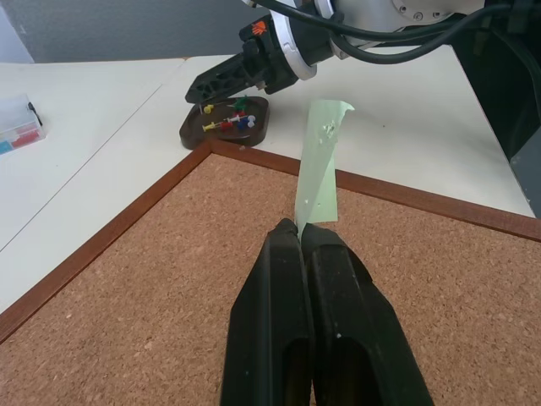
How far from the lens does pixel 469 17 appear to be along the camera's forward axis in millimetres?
207

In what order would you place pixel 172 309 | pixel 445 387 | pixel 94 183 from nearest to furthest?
pixel 445 387, pixel 172 309, pixel 94 183

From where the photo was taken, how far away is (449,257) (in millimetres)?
193

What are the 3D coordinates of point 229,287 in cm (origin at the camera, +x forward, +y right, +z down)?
(19.5, -2.4, 4.8)

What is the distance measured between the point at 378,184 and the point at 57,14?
29.46 inches

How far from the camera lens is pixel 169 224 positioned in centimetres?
23.9

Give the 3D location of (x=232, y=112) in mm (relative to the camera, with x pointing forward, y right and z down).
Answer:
(347, -39, -98)

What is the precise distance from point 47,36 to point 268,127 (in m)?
0.626

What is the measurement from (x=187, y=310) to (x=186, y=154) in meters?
0.169

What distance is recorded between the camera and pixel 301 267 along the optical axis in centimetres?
6.7

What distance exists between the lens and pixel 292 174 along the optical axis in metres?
0.267

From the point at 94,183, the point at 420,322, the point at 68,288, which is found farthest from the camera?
the point at 94,183

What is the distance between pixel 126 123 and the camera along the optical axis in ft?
1.217

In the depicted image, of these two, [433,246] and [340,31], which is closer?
[433,246]

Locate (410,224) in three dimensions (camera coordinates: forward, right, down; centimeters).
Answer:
(21.5, 9.1, 1.2)

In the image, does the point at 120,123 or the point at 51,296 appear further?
the point at 120,123

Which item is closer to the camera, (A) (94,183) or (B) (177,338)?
(B) (177,338)

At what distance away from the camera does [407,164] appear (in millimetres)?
266

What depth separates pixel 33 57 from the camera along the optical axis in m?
0.664

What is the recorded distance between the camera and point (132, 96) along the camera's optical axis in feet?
1.385

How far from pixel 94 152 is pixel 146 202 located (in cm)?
12.0
